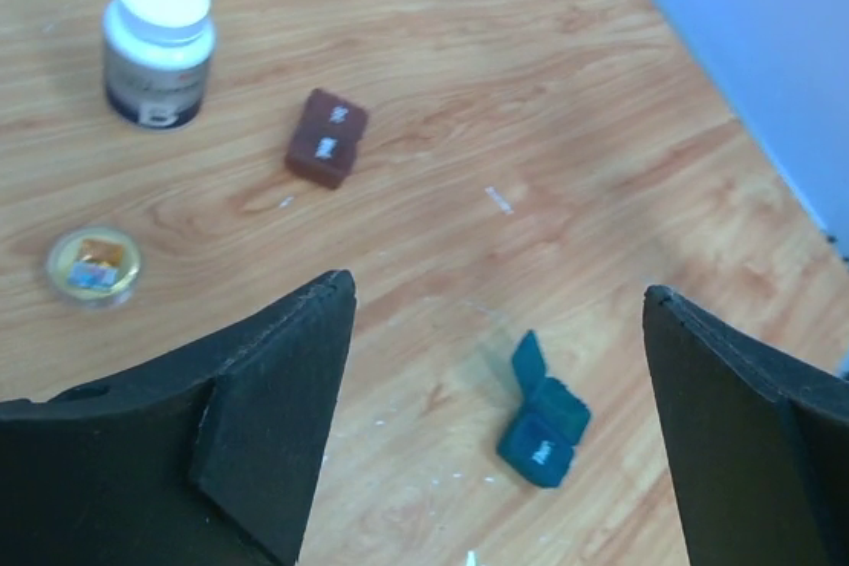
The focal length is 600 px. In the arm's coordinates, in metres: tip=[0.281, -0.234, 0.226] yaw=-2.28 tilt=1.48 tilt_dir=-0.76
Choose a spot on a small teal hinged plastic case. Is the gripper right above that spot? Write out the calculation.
Small teal hinged plastic case: pixel (545, 432)
Spot straight below the gripper: (300, 451)
Gap right in the picture ≈ 0.135 m
Gap up in the picture ≈ 0.024 m
Picture right, in the arm's axes = (cos(yaw), sin(yaw)) = (cos(-2.28), sin(-2.28)) = (-0.651, -0.759)
Picture up, in the arm's axes = (-sin(yaw), cos(yaw)) = (0.759, -0.651)
Move = gap right × picture right + gap up × picture up = 0.135 × (-0.651, -0.759) + 0.024 × (0.759, -0.651) = (-0.070, -0.118) m
Goal = tip + move = (0.281, -0.234) + (-0.070, -0.118) = (0.211, -0.352) m
Distance to move = √((-0.070)² + (-0.118)²) = 0.137 m
Lined up (within 0.02 m)? 0.137 ≥ 0.02, so no
